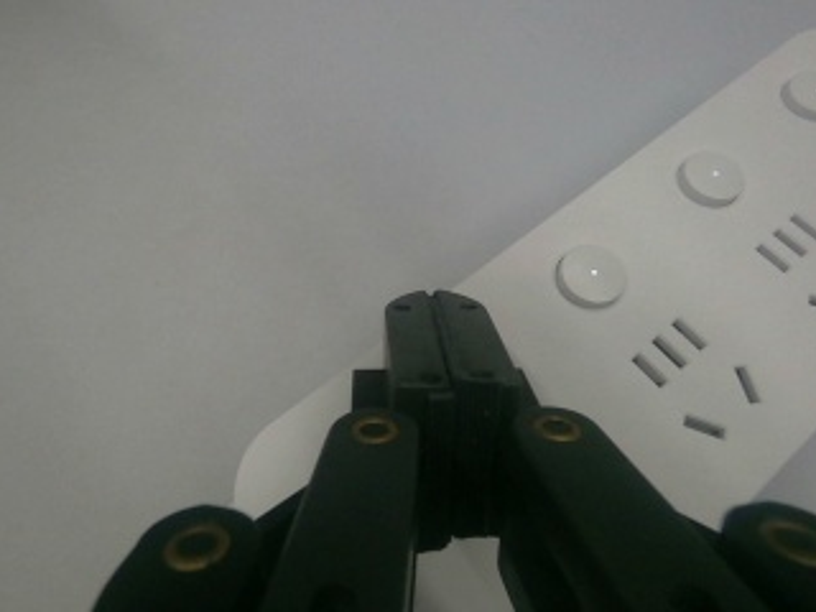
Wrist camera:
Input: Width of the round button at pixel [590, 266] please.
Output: approximately 1.3 centimeters
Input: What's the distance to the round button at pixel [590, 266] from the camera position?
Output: approximately 11.6 centimeters
